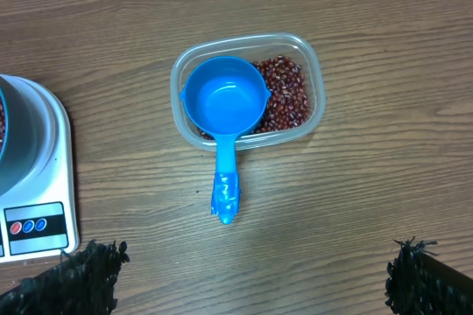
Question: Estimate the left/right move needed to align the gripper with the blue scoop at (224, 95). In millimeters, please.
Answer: From here, 42 millimeters left.

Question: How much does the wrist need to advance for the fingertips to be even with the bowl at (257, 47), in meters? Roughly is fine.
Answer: About 0.26 meters along the axis.

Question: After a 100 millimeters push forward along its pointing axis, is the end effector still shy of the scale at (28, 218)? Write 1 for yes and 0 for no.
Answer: 1

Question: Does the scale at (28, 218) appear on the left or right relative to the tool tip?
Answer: I'd say left.

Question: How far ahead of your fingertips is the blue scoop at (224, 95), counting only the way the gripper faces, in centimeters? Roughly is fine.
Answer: Something like 26 centimeters.

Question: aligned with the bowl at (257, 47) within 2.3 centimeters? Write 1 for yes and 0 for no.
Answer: 0

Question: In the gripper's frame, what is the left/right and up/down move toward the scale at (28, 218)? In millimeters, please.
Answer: It's 270 millimeters left and 131 millimeters down.

